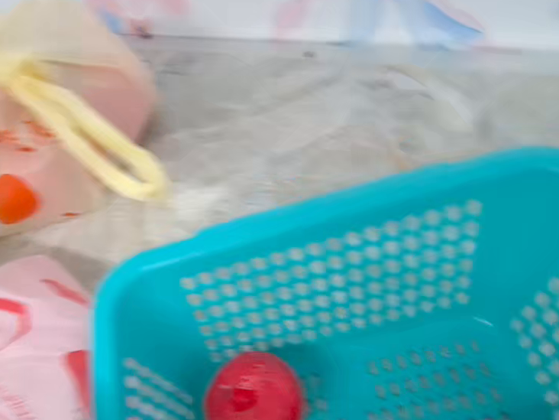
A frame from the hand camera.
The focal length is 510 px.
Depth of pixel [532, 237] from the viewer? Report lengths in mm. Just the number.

294

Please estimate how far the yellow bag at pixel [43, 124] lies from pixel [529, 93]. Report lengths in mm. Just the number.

378

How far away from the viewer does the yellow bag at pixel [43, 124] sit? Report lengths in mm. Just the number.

366

